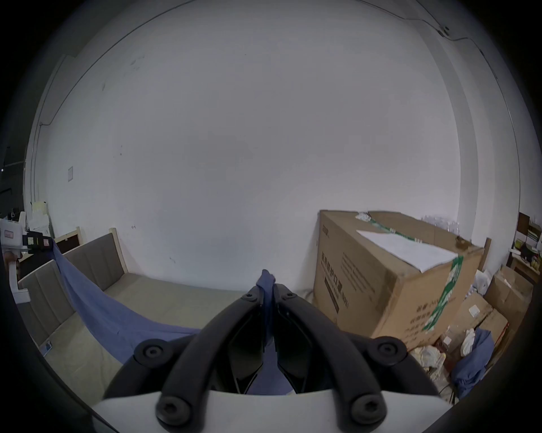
In this image, the depth of the spot at pixel (x=224, y=117) is roughly 721 millimetres.
The distance between the lens and the spot at pixel (x=386, y=194) is 788 millimetres.
The spot at pixel (x=352, y=176) lies at a distance from the spot at pixel (x=341, y=100) of about 441 millimetres.
The range from the camera to the spot at pixel (x=192, y=196) is 819 millimetres.
The spot at pixel (x=370, y=227) appears at a camera distance of 513 millimetres.
The distance between the camera and the spot at pixel (x=341, y=100) comes out to 671 millimetres.
